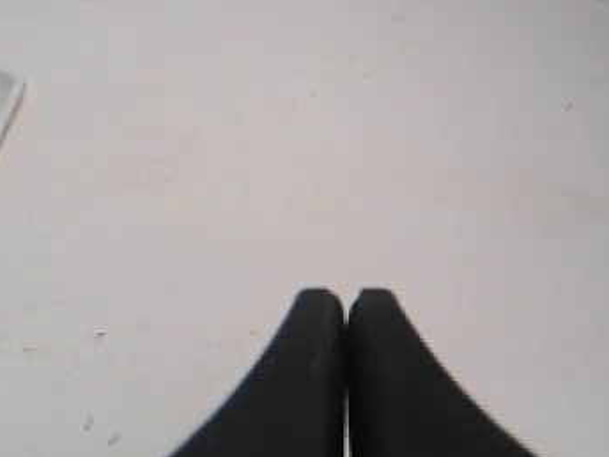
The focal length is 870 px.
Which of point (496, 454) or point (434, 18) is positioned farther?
point (434, 18)

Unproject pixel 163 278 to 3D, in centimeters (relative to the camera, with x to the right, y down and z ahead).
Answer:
(-6.4, 2.3, 40.6)

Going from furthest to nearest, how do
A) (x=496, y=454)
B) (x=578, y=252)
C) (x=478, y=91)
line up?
1. (x=478, y=91)
2. (x=578, y=252)
3. (x=496, y=454)

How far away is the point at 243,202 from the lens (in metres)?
0.45

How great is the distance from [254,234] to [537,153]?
158 mm

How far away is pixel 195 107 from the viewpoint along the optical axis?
1.725ft

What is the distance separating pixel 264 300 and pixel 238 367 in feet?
0.13

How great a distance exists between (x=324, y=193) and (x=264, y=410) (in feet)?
1.17

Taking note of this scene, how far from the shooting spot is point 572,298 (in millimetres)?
374

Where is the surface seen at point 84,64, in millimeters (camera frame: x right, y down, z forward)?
(-147, -109, 580)

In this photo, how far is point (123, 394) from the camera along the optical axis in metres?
0.35

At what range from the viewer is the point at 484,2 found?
61.0cm

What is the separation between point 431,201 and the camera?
0.43 m

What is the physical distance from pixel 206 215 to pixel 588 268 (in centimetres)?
18.5

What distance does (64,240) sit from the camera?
0.43 m

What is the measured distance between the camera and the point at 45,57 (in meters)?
0.59

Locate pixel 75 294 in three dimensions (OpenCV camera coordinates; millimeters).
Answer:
(-103, 29, 402)

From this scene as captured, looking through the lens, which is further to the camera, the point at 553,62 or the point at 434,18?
the point at 434,18

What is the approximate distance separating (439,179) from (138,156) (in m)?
0.17

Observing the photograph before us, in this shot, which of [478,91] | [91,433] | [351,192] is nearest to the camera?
[91,433]

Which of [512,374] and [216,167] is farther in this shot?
[216,167]

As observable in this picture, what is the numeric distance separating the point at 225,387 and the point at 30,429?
74 mm

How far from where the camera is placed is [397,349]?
107 mm
